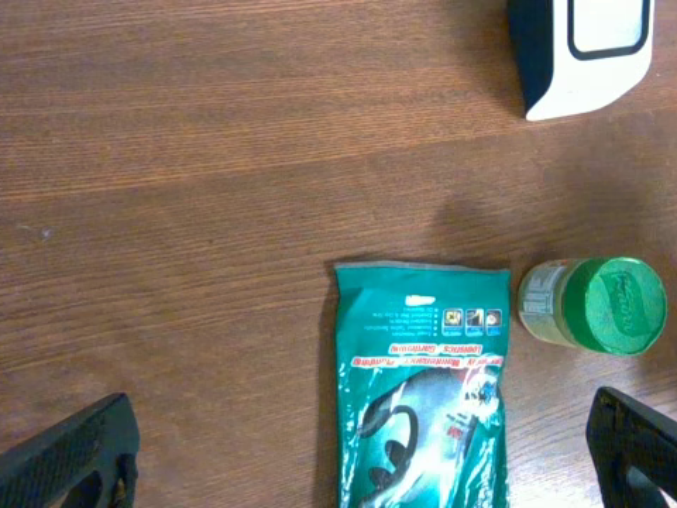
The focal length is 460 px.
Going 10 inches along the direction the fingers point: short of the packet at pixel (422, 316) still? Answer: no
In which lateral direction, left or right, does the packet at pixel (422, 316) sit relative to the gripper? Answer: right
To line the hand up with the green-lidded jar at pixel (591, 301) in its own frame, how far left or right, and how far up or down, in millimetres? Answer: right 149 millimetres, down 87 millimetres
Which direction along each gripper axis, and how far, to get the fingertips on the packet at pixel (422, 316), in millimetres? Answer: right 42 millimetres, down 119 millimetres, forward 214 millimetres
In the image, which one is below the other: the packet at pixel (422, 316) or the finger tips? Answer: the finger tips
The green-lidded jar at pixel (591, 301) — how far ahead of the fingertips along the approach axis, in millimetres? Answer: 185 millimetres
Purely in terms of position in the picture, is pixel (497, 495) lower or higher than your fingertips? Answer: lower
